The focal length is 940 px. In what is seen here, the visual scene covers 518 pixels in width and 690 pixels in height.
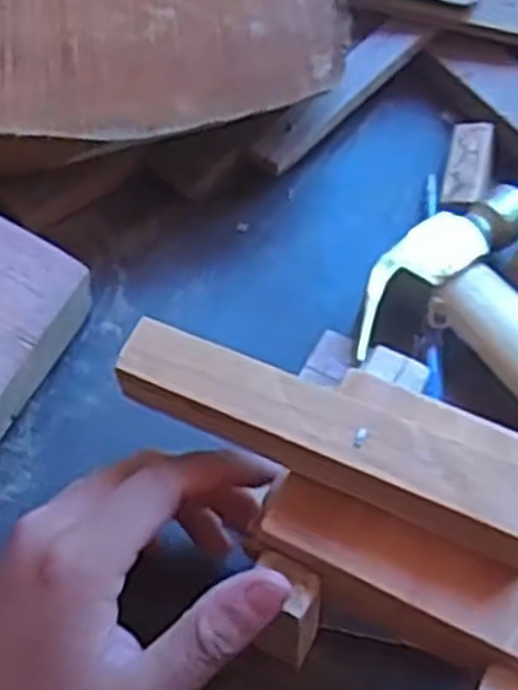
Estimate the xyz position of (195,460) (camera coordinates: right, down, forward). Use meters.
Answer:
(-0.023, 0.041, 0.328)

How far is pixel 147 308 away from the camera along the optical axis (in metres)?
0.43

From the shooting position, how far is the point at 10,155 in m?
0.42

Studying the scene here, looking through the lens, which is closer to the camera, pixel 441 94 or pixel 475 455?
pixel 475 455

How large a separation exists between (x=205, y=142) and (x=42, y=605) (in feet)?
0.83

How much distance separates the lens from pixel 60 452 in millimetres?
403

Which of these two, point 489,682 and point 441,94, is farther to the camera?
point 441,94

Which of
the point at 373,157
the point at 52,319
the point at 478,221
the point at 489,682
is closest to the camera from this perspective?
the point at 489,682

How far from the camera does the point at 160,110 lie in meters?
0.41

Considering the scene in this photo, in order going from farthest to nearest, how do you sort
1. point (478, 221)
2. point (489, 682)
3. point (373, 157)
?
point (373, 157) > point (478, 221) > point (489, 682)

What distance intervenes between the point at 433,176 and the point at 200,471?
222mm

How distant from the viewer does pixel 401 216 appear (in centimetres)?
46.6

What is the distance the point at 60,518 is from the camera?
0.31 metres

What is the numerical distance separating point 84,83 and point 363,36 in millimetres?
154

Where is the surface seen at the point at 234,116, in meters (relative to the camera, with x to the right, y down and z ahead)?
(-0.011, -0.100, 0.418)

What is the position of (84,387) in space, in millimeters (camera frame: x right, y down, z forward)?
(-78, 19, 415)

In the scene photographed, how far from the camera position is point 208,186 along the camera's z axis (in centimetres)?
46.3

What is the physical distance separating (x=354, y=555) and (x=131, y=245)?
213 millimetres

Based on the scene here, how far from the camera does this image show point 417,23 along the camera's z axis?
49.4 cm

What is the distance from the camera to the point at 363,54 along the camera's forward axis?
0.49 m

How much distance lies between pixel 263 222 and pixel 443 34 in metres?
0.14

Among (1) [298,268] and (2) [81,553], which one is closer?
(2) [81,553]

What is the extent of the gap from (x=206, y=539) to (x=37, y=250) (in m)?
0.14
